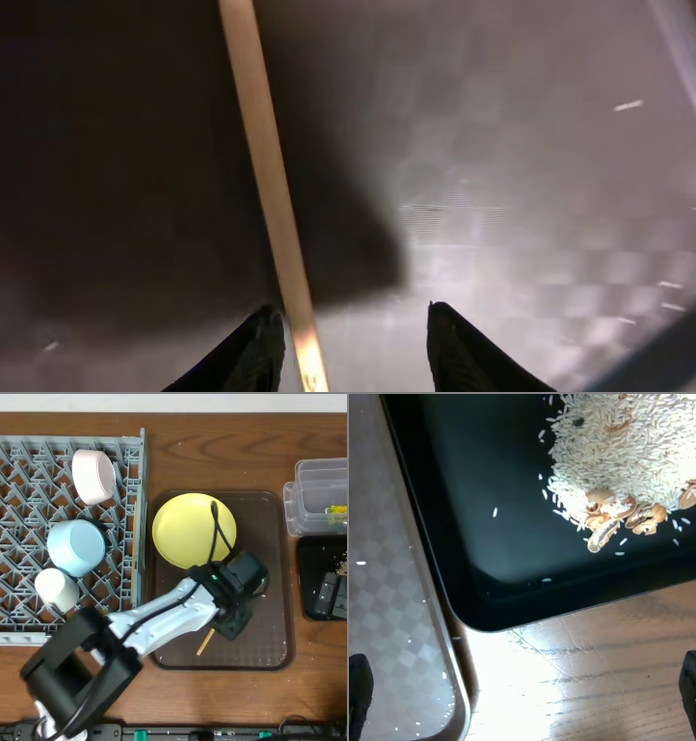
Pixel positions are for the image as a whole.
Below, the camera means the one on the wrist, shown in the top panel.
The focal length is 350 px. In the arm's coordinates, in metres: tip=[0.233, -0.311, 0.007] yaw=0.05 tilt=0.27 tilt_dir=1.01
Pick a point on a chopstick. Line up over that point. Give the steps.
Chopstick: at (266, 186)
Spot straight below the gripper: (340, 296)
Gap right in the picture ≈ -0.020 m
Gap up in the picture ≈ 0.035 m
Picture right, in the arm's axes = (cos(yaw), sin(yaw)) = (cos(0.05), sin(0.05)) = (0.999, 0.050)
Picture up, in the arm's axes = (-sin(yaw), cos(yaw)) = (-0.050, 0.999)
Move = gap right · picture right + gap up · picture up = -0.020 · (0.999, 0.050) + 0.035 · (-0.050, 0.999) = (-0.022, 0.034) m
Goal = tip + move = (0.233, -0.311) + (-0.022, 0.034) = (0.211, -0.277) m
Length of the move = √((-0.022)² + 0.034²) = 0.040 m
Lined up to begin with (within 0.02 m)? 0.040 ≥ 0.02, so no
